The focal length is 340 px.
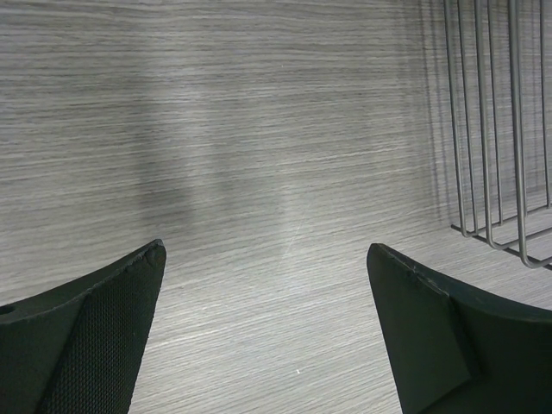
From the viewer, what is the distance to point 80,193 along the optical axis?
0.620ft

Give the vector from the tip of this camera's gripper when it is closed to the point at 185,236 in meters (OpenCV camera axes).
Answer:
(-0.054, -0.001, 0.063)

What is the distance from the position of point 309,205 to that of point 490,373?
175mm

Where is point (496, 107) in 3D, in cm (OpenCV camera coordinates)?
(19.0, -8.8, 29.0)

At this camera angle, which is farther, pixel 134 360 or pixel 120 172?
pixel 120 172

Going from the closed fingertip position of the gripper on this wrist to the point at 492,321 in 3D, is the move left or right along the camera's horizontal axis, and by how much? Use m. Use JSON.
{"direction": "right", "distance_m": 0.048}

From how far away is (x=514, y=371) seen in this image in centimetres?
6.3

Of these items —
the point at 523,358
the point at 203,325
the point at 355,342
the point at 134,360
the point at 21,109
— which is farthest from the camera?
the point at 355,342

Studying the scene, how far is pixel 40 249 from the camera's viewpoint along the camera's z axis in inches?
7.29

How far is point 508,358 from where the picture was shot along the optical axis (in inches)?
2.53

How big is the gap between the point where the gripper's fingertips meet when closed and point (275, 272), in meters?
0.091

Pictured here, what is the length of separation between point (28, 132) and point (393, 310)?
0.198 meters

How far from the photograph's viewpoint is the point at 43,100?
0.178 m

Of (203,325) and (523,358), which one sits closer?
(523,358)

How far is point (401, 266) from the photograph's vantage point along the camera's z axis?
115 mm

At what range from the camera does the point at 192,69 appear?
0.663ft

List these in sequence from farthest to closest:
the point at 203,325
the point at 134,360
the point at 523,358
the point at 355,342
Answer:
the point at 355,342, the point at 203,325, the point at 134,360, the point at 523,358

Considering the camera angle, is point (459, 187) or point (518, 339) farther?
point (459, 187)

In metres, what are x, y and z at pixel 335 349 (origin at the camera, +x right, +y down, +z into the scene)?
(0.045, 0.109, 0.261)

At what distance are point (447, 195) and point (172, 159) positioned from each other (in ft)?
0.726

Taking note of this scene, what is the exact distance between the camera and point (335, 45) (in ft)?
0.761

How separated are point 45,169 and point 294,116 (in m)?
0.151

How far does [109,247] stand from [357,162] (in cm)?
17.5

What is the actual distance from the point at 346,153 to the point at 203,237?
117 millimetres

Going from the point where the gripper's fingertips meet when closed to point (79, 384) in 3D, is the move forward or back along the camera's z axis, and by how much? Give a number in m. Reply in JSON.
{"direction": "back", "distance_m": 0.067}

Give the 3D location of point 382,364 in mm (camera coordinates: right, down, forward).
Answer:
(88, 129, 280)

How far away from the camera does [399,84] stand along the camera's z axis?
9.98 inches
